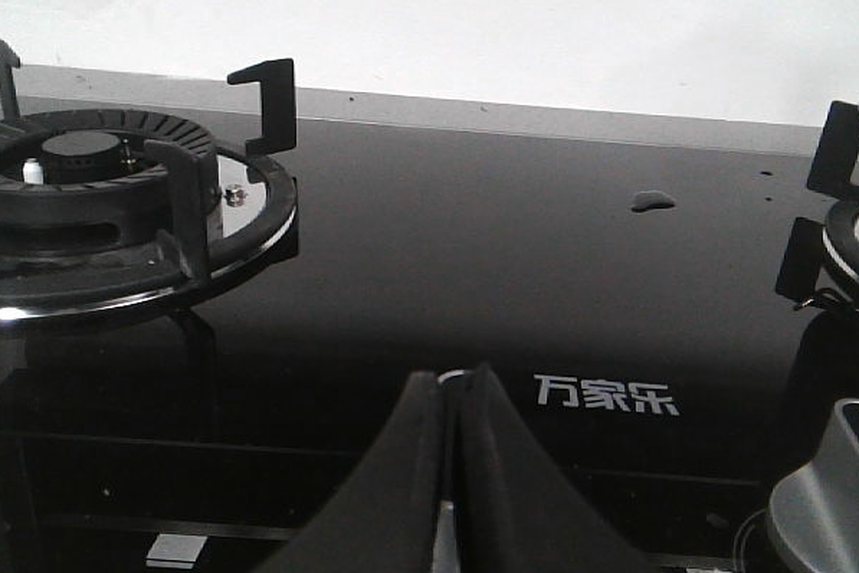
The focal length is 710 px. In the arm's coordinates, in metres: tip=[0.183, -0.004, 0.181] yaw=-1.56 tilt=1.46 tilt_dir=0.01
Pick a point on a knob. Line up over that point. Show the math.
Knob: at (845, 504)
Spot straight below the gripper: below the picture
Gap right in the picture ≈ 0.100 m
Gap up in the picture ≈ 0.037 m
Picture right, in the arm's axes = (cos(yaw), sin(yaw)) = (cos(-1.56), sin(-1.56)) = (0.011, -1.000)
Picture up, in the arm's axes = (-sin(yaw), cos(yaw)) = (1.000, 0.011)
Move = gap right × picture right + gap up × picture up = 0.100 × (0.011, -1.000) + 0.037 × (1.000, 0.011) = (0.038, -0.100) m
New position = tip + move = (0.183, -0.004) + (0.038, -0.100) = (0.221, -0.104) m
Length of the move = √(0.038² + (-0.100)²) = 0.107 m
Lined up before moving (within 0.02 m)? 0.107 ≥ 0.02, so no
